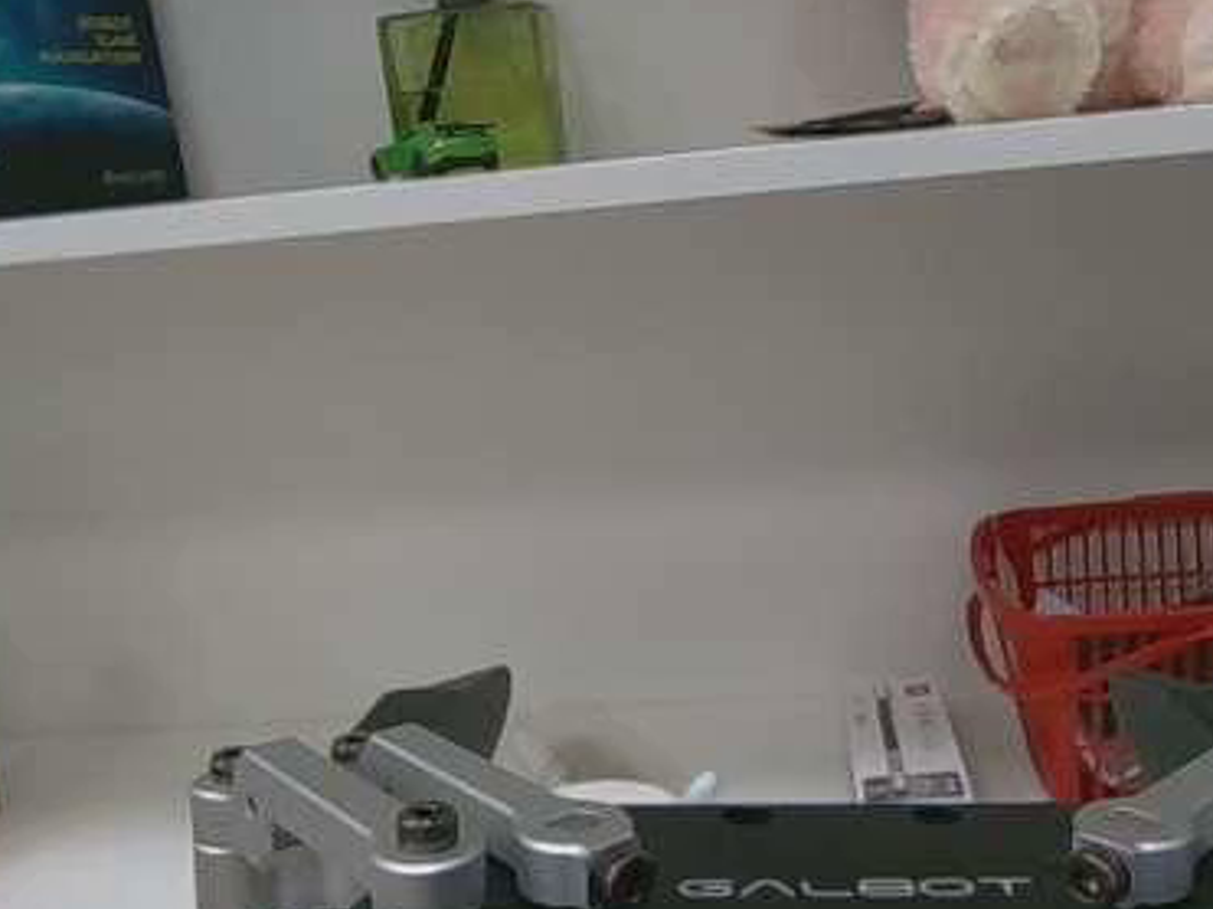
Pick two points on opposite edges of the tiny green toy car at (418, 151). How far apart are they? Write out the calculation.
True size ≈ 5.0 cm
Edges: (375, 156), (495, 143)
Size in pixels = √((495 - 375)² + (156 - 143)²) = 121 px
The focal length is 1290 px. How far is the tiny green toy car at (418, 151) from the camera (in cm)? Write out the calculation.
Distance from the camera = focal length × true size / size in pixels = 1290 × 5.0 / 121 = 53.3 cm
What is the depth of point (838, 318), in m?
0.76
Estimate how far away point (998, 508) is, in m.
0.78
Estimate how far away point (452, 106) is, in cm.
71.7
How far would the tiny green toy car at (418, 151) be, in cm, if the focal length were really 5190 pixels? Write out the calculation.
Distance from the camera = focal length × true size / size in pixels = 5190 × 5.0 / 121 = 214.5 cm
